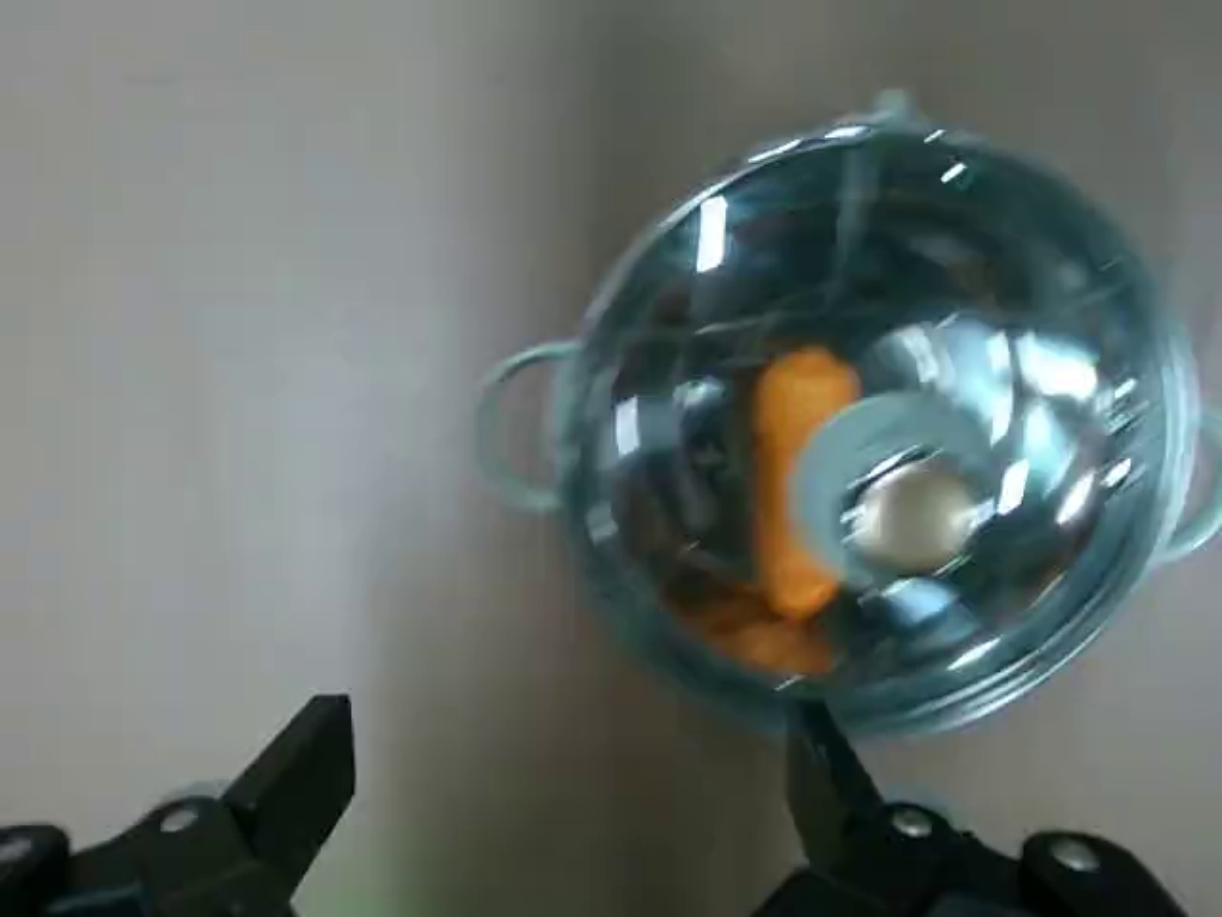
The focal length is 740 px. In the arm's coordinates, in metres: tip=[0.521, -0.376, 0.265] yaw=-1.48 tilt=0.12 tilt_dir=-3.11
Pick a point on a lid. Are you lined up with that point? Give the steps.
Lid: at (871, 425)
Where the gripper would land: (604, 492)
Error right in the image: about 0.088 m
Error up in the image: about 0.043 m
Image right, in the arm's axes = (cos(yaw), sin(yaw)) = (cos(-1.48), sin(-1.48)) = (0.091, -0.996)
Image up, in the arm's axes = (-sin(yaw), cos(yaw)) = (0.996, 0.091)
Move = error right * image right + error up * image up = 0.088 * (0.091, -0.996) + 0.043 * (0.996, 0.091) = (0.051, -0.084) m
Target = tip + move = (0.521, -0.376) + (0.051, -0.084) = (0.572, -0.460) m
Distance to move = sqrt(0.051^2 + (-0.084)^2) = 0.098 m
Lined up (within 0.02 m)? 0.098 >= 0.02, so no
